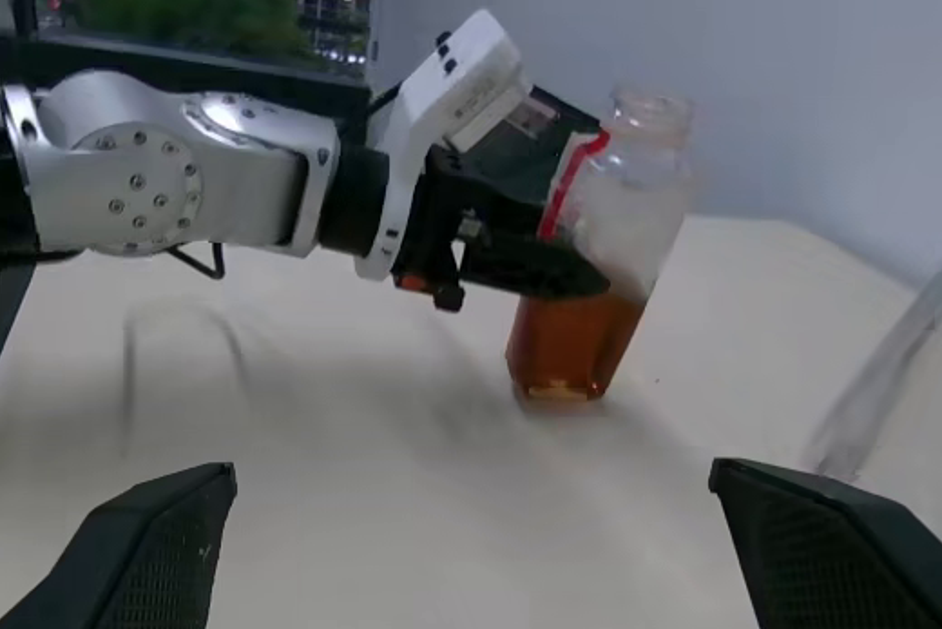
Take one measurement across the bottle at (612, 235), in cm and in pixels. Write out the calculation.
True size ≈ 16.8 cm
Edges: (545, 398), (669, 98)
Apparent size = √((669 - 545)² + (398 - 98)²) = 325 px
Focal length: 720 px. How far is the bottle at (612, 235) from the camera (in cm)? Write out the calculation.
Distance from the camera = focal length · true size / apparent size = 720 · 16.8 / 325 = 37.2 cm
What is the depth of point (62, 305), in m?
0.42
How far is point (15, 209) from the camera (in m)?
0.28
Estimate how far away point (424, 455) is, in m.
0.35
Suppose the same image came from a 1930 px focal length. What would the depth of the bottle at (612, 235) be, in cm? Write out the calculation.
Distance from the camera = focal length · true size / apparent size = 1930 · 16.8 / 325 = 99.8 cm
